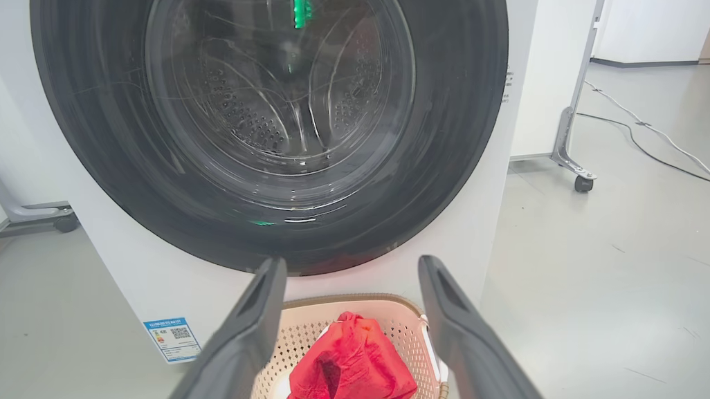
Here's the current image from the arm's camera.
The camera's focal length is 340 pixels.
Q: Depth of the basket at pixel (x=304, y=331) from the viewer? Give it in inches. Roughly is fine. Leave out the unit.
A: 21
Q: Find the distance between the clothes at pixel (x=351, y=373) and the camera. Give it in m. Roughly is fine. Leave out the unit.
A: 0.38
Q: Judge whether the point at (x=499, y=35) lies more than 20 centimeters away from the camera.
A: Yes.
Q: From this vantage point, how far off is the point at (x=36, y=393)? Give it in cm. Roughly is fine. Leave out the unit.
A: 46
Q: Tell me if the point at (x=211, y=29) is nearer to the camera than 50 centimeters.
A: Yes.
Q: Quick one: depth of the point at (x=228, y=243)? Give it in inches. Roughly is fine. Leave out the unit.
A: 18
